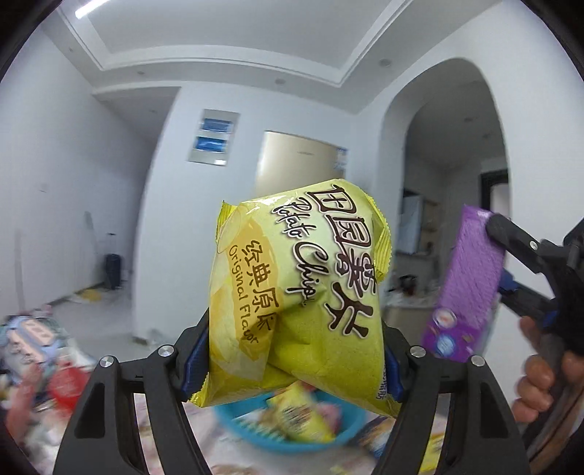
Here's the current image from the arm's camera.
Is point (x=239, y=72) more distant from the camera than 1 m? yes
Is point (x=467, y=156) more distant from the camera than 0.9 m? yes
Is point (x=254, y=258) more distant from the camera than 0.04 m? yes
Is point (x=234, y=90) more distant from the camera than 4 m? no
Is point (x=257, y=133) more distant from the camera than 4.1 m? no
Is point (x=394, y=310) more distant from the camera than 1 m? yes
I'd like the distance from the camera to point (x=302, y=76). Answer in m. 1.44 m
